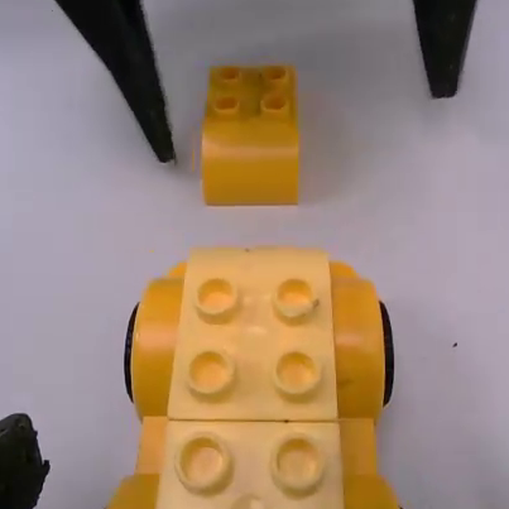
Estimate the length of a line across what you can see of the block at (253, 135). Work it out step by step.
Real size ≈ 3.1 cm
Edge pixels: (201, 135), (298, 135)
Size in pixels = 298 - 201 = 97 px
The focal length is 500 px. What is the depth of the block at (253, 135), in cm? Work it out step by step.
Distance from the camera = focal length * real size / size in pixels = 500 * 3.1 / 97 = 16.0 cm
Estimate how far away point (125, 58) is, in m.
0.143
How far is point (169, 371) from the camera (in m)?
0.105
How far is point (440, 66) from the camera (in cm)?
16.0
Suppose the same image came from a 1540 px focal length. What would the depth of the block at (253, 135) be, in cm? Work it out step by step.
Distance from the camera = focal length * real size / size in pixels = 1540 * 3.1 / 97 = 49.2 cm
